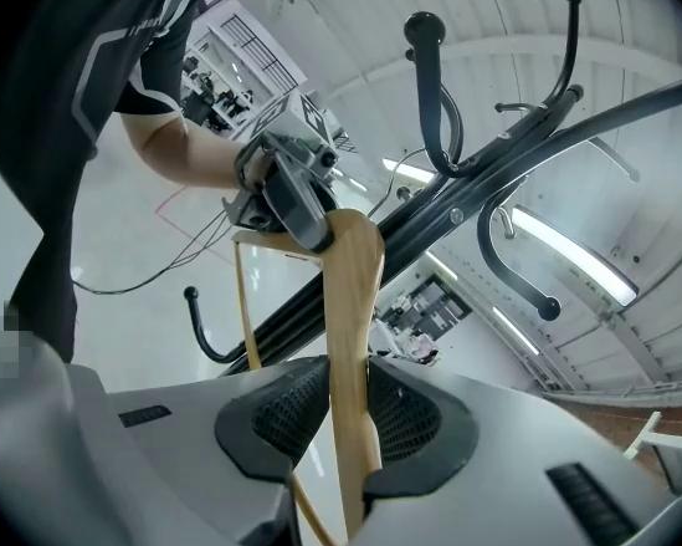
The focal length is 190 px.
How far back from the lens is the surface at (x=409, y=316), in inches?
Estimated at 116.2 in.
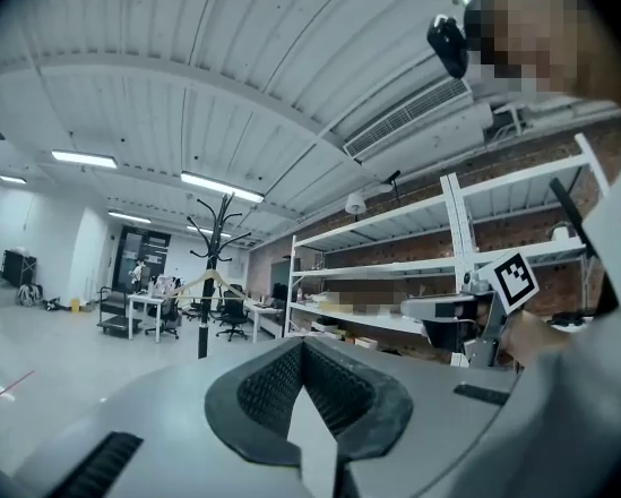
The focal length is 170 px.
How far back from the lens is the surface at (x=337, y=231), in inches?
Estimated at 70.2 in.
